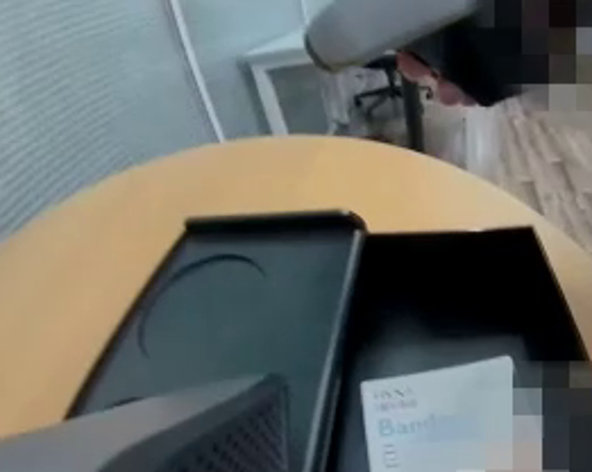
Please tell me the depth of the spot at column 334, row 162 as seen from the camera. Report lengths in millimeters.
465 millimeters.
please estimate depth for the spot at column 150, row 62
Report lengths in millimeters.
1053 millimeters.
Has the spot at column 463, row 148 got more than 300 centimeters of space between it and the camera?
No.
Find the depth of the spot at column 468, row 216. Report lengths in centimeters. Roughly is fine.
31 centimeters.
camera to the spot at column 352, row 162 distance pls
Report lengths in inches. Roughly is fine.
18 inches.
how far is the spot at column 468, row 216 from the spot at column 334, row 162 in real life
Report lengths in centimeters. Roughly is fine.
21 centimeters.
